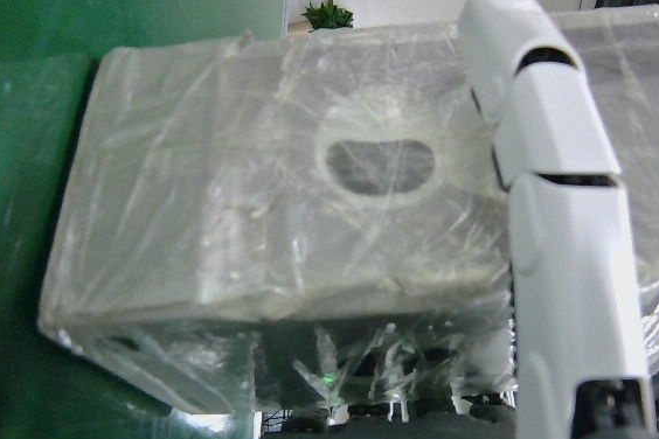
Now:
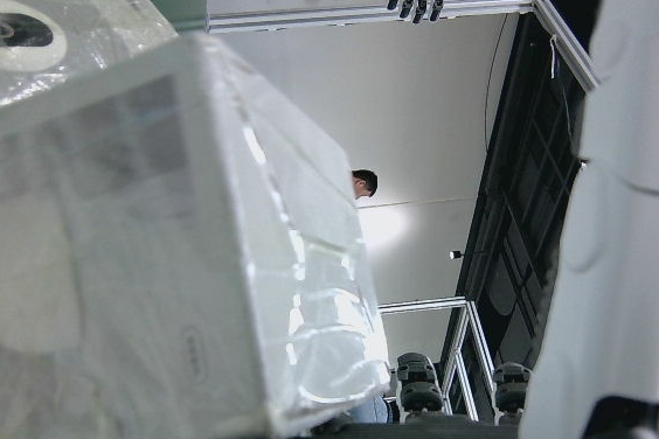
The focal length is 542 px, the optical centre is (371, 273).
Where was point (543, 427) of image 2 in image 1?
moved
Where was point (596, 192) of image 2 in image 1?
moved
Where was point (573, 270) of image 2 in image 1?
moved
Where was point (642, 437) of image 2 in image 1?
on the gripper
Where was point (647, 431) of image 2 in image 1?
on the gripper
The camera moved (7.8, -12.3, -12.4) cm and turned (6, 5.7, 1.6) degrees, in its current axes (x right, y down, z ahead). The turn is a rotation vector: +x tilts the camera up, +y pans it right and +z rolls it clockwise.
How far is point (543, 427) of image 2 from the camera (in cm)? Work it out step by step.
Same point in image 1: it moved, so can't triangulate
Depth by eye ≈ 11.9 cm
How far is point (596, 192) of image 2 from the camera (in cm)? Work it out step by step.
Same point in image 1: it moved, so can't triangulate
Depth by eye ≈ 11.6 cm
